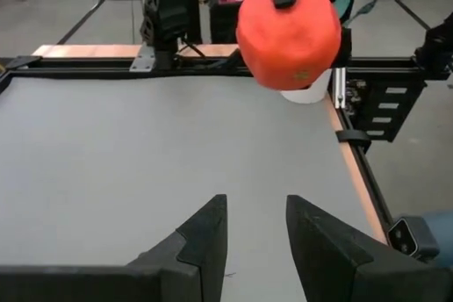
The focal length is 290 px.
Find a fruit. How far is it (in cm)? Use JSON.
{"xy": [287, 39], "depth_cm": 17.1}
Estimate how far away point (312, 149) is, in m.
0.490
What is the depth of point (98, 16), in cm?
312.5
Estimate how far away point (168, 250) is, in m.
0.064
